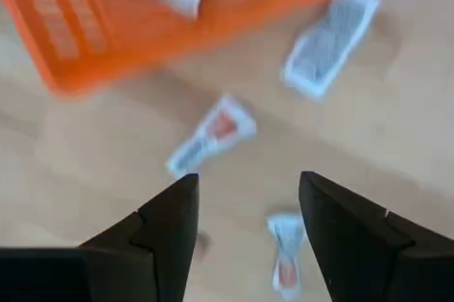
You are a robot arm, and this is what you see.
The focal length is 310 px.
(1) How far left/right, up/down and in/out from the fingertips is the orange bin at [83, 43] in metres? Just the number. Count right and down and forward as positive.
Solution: -0.077, -0.042, +0.061
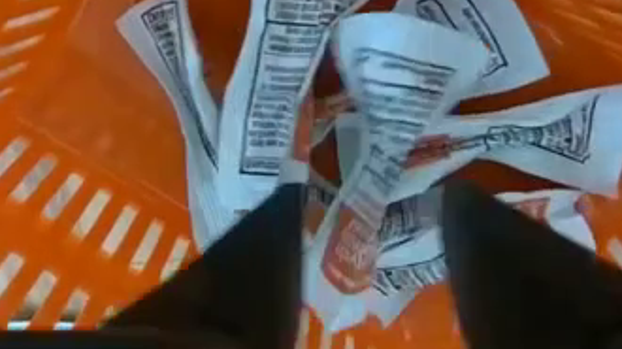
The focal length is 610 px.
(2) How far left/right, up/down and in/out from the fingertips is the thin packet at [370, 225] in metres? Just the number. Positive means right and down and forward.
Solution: +0.001, +0.008, +0.005
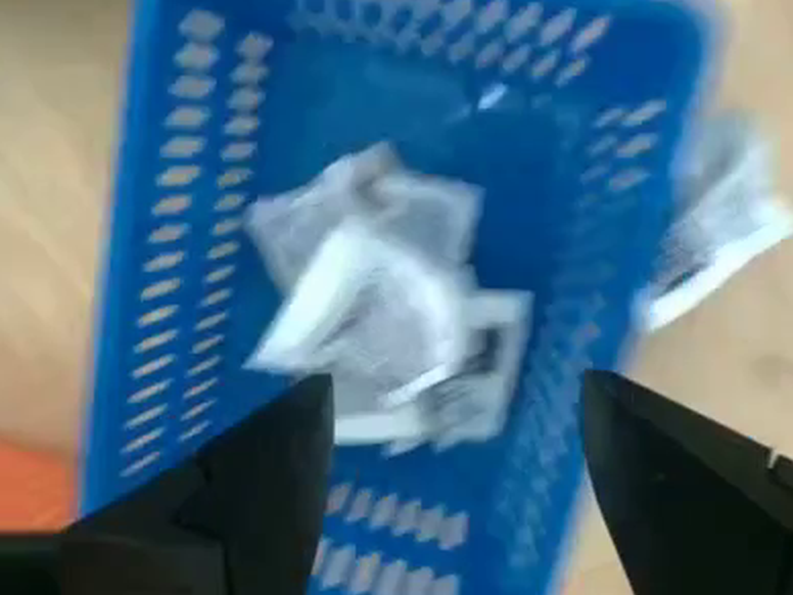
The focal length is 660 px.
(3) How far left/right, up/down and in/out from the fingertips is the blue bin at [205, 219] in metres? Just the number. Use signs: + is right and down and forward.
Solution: -0.059, -0.011, +0.071
